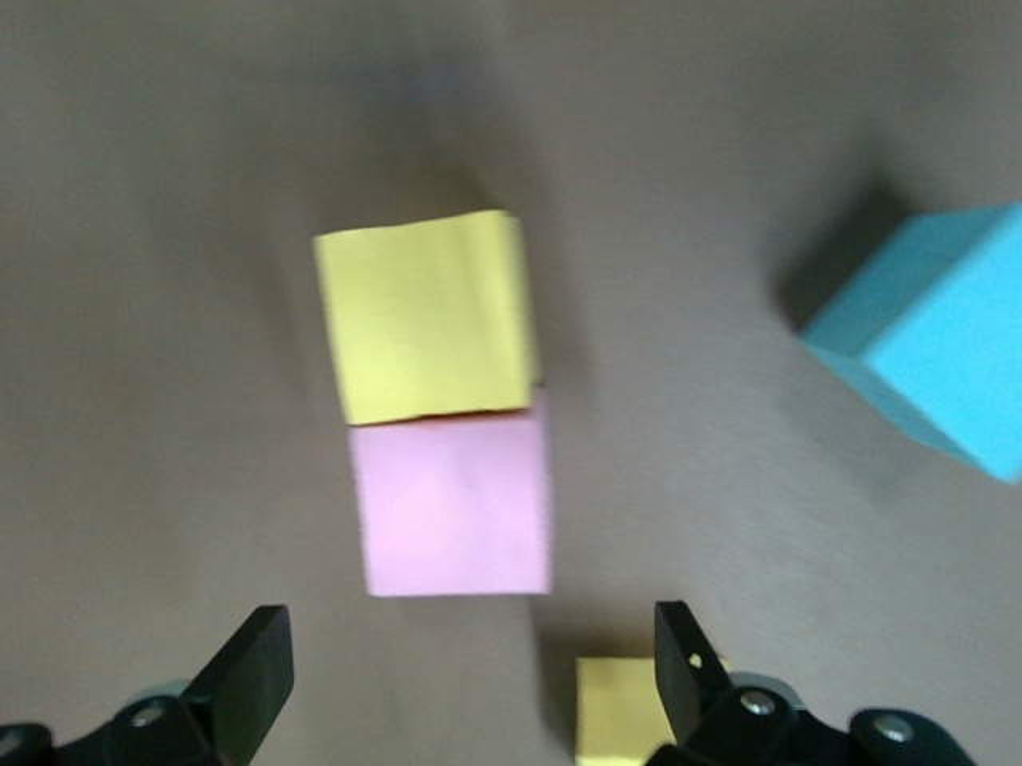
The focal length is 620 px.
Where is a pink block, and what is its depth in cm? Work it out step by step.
Position in the image: (452, 487)
Endpoints: (360, 504), (548, 494)
Apparent size = sqrt((548 - 360)**2 + (504 - 494)**2) = 188 px
Physical size ~ 6.2 cm
Distance = focal length * physical size / apparent size = 620 * 6.2 / 188 = 20.4 cm
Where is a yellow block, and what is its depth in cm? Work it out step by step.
Position in the image: (427, 296)
Endpoints: (415, 221), (440, 413)
Apparent size = sqrt((440 - 415)**2 + (413 - 221)**2) = 194 px
Physical size ~ 6.0 cm
Distance = focal length * physical size / apparent size = 620 * 6.0 / 194 = 19.2 cm
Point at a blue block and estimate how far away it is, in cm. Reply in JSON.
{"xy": [920, 334], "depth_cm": 18.0}
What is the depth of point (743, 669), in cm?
26.6
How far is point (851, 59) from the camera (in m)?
0.220
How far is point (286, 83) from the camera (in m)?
0.240
